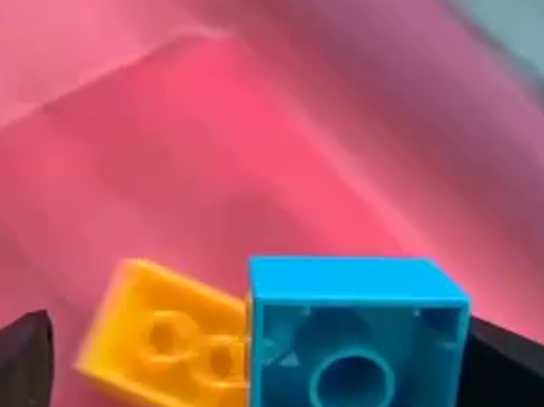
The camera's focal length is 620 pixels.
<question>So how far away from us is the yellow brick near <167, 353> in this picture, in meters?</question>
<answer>approx. 0.152 meters</answer>
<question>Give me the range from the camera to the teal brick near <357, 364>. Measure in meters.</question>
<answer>approx. 0.097 meters</answer>
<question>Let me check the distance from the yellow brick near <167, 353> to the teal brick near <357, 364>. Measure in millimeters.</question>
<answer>approx. 69 millimeters</answer>
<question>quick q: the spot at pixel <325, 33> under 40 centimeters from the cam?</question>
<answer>yep</answer>
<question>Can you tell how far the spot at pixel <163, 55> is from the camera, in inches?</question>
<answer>approx. 8.8 inches</answer>
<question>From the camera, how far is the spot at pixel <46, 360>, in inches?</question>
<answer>approx. 3.7 inches</answer>
